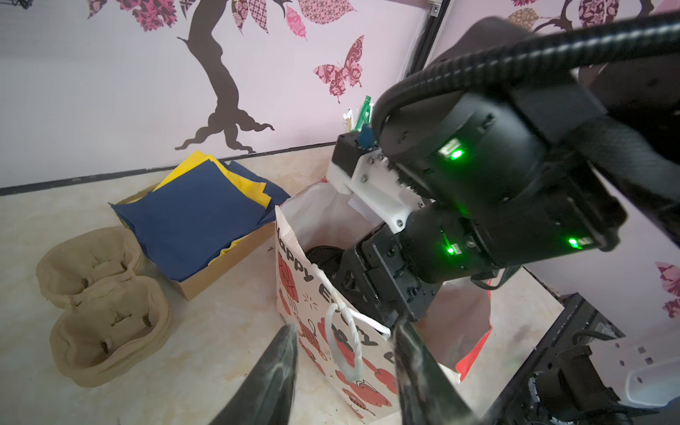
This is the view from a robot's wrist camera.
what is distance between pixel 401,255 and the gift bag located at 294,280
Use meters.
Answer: 0.116 m.
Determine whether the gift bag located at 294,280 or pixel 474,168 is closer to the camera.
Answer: Pixel 474,168.
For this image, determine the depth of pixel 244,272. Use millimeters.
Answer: 449 mm.
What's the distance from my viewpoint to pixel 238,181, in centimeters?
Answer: 53.0 cm.
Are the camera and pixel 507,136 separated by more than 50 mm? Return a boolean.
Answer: True
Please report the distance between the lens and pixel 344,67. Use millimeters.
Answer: 719 mm.
